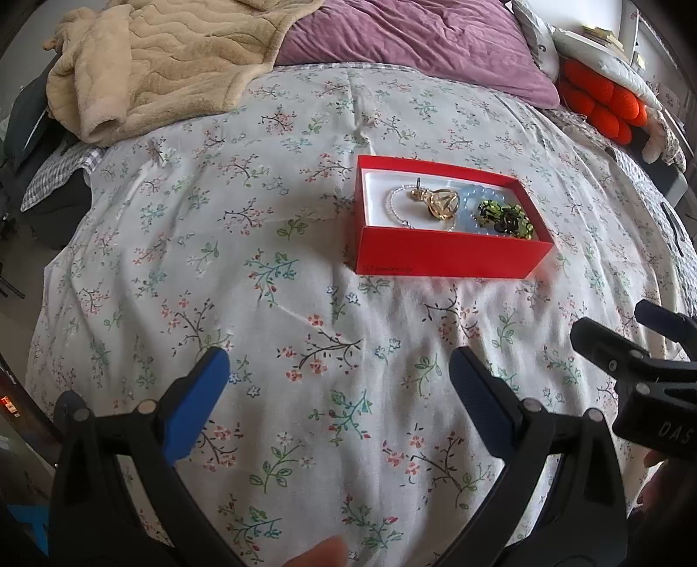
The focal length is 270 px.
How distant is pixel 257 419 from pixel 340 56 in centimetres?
67.3

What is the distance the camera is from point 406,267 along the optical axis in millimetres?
213

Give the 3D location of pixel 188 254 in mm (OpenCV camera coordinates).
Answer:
(-146, -21, 234)

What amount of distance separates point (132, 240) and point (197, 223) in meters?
0.103

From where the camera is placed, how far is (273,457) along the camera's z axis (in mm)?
141

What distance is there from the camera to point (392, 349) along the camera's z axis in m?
0.191

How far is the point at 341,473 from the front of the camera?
0.451ft

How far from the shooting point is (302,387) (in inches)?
6.74

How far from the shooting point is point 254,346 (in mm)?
186

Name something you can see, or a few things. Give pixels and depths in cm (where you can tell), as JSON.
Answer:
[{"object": "beige fleece blanket", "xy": [157, 60]}, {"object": "floral bedspread", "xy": [270, 244], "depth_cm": 23.4}, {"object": "orange knotted cushion", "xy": [599, 109]}, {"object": "green bead bracelet", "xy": [507, 215]}, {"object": "purple pillow", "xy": [414, 39]}, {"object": "pale blue bead bracelet", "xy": [472, 194]}]

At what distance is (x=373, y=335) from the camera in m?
0.196

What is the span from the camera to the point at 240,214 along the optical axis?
0.836 feet

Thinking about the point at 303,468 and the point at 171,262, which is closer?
the point at 303,468

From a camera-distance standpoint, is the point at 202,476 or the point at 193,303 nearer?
the point at 202,476

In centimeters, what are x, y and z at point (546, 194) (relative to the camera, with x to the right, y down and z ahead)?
(30.8, -11.8, 29.2)

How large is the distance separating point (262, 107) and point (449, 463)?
48.1 cm

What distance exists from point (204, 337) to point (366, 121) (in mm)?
339

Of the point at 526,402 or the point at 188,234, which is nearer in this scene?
the point at 526,402
